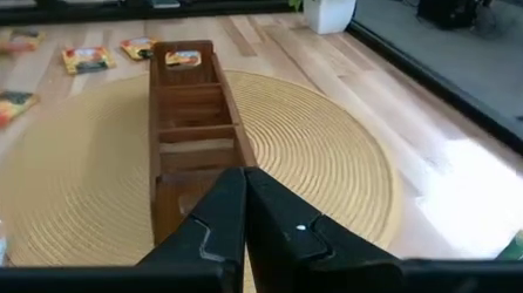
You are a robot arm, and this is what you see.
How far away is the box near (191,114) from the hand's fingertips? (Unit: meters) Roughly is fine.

0.28 m

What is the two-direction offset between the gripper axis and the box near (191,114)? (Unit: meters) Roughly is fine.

0.04 m left, then 0.07 m down

